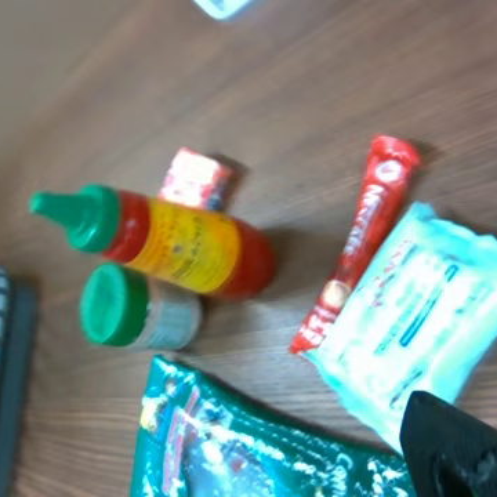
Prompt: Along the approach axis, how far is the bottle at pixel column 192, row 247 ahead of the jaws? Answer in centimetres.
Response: 18.7 cm.

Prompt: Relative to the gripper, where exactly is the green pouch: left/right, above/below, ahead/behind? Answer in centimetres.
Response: 2.5 cm to the right, then 19.1 cm down, then 15.8 cm forward.

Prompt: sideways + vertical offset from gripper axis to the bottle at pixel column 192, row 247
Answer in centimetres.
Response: 0.3 cm to the right, then 4.7 cm down.

